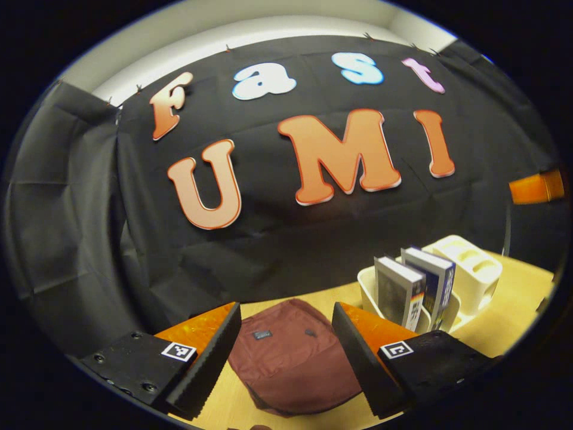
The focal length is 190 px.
### What's the distance from my viewpoint to the schoolbag located at <289, 358>? No need to be exact.
The schoolbag located at <289, 358> sits about 333 mm away.

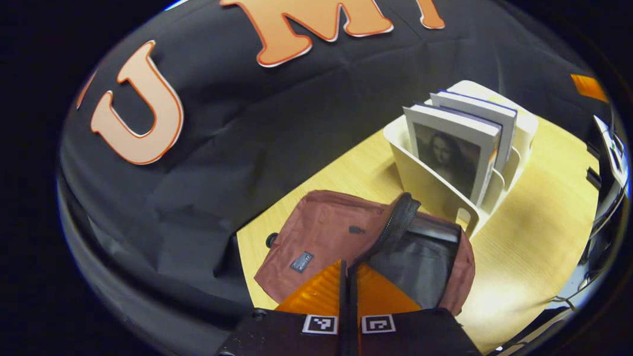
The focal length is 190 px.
### What's the distance from my viewpoint to the white bookshelf located at <431, 186>? No need to be exact.
The white bookshelf located at <431, 186> sits about 294 mm away.

